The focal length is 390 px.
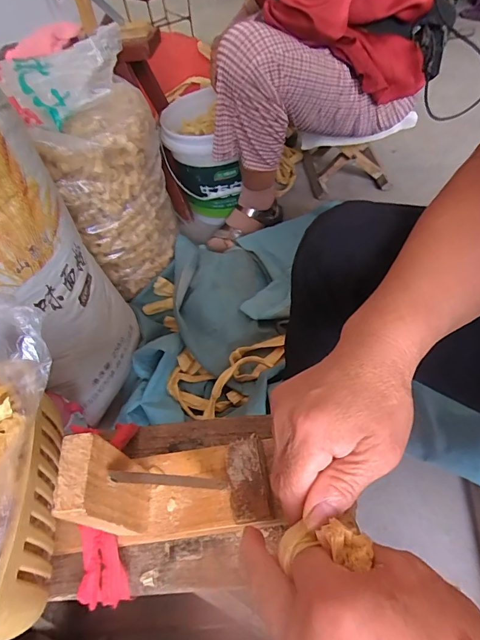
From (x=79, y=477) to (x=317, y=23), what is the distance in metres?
0.77

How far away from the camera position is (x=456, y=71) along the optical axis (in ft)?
3.91

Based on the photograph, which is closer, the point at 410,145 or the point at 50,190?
the point at 50,190

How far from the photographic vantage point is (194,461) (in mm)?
312

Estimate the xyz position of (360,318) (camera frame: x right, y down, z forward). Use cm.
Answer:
(8.3, -0.1, 27.3)

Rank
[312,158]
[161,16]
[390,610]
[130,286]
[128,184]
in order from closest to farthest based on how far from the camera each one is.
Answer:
[390,610] → [128,184] → [130,286] → [312,158] → [161,16]

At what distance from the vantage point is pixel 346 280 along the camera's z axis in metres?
0.34

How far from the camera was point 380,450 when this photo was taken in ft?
0.69

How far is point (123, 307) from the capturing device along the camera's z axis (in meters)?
0.75

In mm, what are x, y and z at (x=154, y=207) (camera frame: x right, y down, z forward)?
(-183, -241, 825)

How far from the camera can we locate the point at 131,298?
889 mm

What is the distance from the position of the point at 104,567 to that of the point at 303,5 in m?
0.80

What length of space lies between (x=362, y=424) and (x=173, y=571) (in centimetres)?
18.7

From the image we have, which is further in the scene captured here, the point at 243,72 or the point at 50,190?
the point at 243,72

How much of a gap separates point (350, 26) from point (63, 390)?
81.7cm

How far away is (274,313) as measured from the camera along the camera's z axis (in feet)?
2.37

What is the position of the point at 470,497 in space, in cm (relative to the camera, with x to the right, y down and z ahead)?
(33.9, 26.1, 59.5)

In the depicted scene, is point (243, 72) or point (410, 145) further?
point (410, 145)

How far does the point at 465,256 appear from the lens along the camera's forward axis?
0.28m

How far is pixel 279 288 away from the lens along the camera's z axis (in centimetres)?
76.2

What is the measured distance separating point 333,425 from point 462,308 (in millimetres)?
137

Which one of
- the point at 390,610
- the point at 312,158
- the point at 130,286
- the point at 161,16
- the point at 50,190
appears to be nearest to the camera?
the point at 390,610

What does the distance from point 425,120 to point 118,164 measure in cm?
94.8
